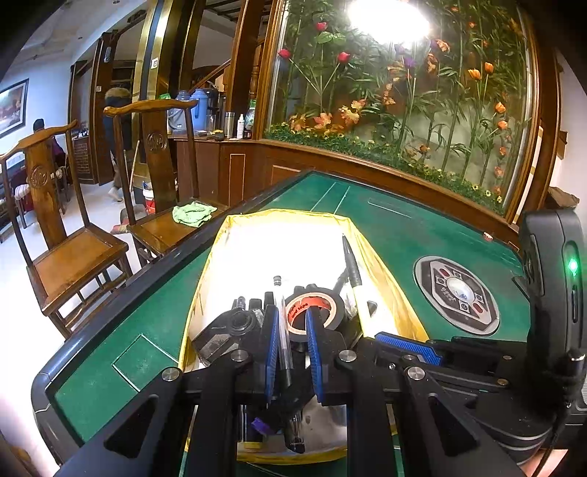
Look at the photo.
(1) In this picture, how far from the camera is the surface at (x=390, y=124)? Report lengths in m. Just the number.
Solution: 1.078
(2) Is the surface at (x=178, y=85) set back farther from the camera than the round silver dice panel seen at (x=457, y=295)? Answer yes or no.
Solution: yes
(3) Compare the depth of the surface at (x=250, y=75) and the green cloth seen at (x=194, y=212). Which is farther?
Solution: surface at (x=250, y=75)
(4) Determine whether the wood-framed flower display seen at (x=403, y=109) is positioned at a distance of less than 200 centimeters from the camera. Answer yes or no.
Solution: yes
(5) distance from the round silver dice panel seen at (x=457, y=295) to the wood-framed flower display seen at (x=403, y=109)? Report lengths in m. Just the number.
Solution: 1.222
